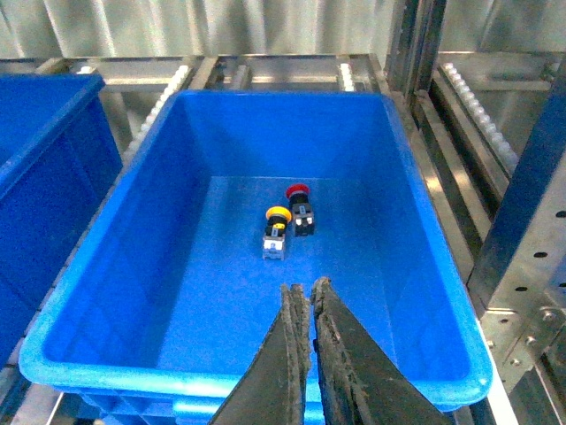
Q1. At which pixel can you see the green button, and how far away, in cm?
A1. green button not found

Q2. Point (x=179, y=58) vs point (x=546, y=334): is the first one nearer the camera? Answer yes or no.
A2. no

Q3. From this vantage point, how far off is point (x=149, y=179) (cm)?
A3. 43.4

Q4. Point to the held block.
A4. not visible

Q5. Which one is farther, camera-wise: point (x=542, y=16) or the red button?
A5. point (x=542, y=16)

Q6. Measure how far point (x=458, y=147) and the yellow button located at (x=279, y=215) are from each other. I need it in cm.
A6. 45.9

